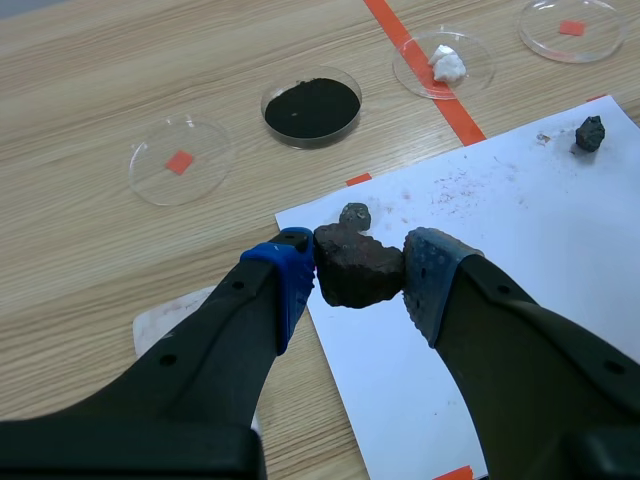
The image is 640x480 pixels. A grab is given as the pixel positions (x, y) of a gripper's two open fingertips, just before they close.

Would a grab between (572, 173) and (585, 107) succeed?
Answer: Yes

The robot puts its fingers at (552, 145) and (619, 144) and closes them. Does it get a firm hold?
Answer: Yes

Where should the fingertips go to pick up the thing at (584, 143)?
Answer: [[558, 141], [609, 138]]

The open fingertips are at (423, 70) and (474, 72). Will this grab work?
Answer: Yes

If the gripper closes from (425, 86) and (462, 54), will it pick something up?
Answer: Yes

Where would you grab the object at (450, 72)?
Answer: [[419, 50], [473, 89]]

